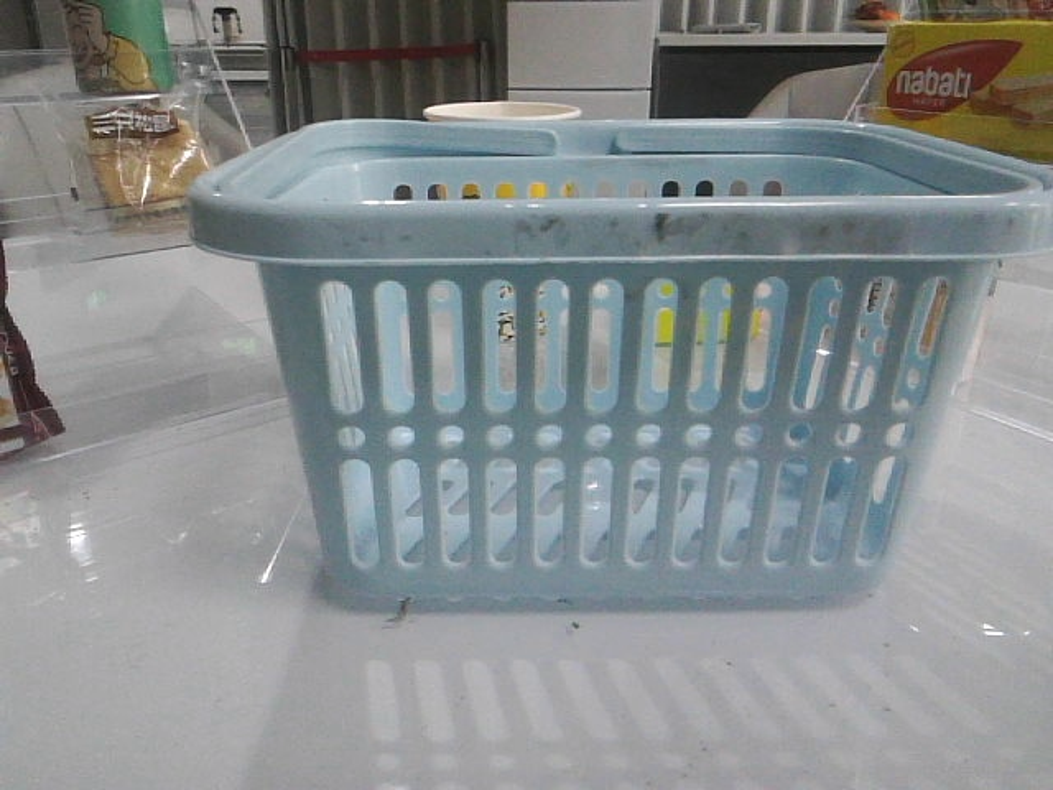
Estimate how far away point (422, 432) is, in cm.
31.0
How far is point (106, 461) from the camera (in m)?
0.477
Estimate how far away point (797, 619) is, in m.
0.349
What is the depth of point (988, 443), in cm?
48.8
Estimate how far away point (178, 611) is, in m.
0.356
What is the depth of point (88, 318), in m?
0.711
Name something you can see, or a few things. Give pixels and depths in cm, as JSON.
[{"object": "clear acrylic display shelf", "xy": [994, 104], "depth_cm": 58.3}, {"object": "green yellow cartoon can", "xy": [114, 46], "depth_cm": 57.1}, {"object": "orange corn snack box", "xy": [932, 326], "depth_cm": 29.4}, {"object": "yellow nabati wafer box", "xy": [984, 79], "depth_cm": 58.6}, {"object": "grey sofa chair", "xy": [833, 91], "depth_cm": 162.6}]
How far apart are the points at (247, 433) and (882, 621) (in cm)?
37.3
